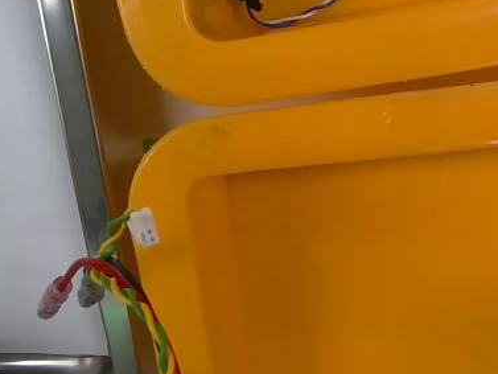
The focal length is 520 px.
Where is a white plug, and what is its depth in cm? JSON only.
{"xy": [143, 226], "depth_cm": 14.1}
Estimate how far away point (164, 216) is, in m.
0.140
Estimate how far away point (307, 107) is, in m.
0.125
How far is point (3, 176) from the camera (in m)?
0.213
